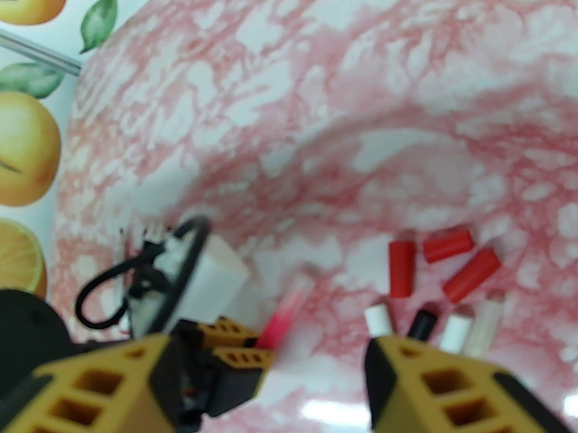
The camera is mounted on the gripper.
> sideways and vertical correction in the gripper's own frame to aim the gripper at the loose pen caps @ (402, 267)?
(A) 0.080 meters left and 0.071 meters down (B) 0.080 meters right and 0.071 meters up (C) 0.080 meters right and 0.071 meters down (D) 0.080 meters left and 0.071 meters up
C
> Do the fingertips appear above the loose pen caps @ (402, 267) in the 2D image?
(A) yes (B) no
B
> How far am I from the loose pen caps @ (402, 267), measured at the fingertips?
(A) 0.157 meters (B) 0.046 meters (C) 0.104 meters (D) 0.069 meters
A
